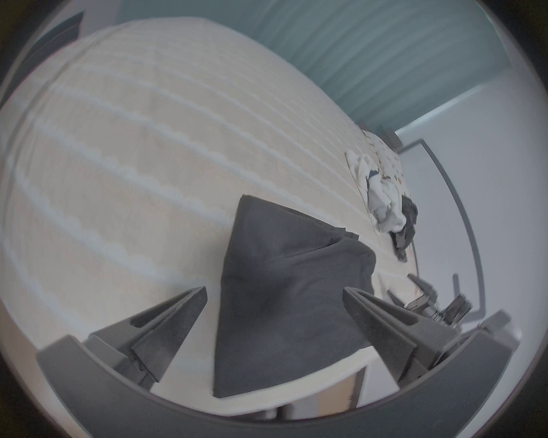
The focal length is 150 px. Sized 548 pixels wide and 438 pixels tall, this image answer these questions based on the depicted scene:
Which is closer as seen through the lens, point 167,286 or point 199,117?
point 167,286

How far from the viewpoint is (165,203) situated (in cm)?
13.2

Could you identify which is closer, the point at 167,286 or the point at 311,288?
the point at 167,286

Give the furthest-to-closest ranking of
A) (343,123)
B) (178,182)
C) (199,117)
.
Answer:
1. (343,123)
2. (199,117)
3. (178,182)

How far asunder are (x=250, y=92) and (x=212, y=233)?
34.1 centimetres

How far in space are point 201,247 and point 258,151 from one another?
17.5 cm

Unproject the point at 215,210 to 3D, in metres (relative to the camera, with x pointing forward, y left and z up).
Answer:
(0.162, 0.066, 0.009)

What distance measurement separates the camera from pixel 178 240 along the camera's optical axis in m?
0.13

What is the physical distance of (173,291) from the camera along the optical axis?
0.367ft

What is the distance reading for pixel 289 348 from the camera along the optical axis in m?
0.14

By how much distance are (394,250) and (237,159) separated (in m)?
0.68

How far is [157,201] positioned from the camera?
0.418ft

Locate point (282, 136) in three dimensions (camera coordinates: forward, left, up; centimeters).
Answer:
(28.7, -2.1, 17.4)

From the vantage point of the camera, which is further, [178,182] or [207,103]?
[207,103]

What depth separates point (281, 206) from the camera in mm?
221

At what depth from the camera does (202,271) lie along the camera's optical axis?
5.26 inches

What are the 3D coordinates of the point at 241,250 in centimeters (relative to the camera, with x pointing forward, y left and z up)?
(15.2, 3.3, -3.3)

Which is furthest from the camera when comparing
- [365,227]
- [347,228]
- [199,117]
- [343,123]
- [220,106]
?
[343,123]

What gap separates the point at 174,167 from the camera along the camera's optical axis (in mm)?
147

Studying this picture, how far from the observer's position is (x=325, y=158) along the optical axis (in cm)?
36.6

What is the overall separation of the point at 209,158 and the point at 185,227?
0.315 ft

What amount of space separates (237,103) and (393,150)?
1532 mm

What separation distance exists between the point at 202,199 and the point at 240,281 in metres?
0.10
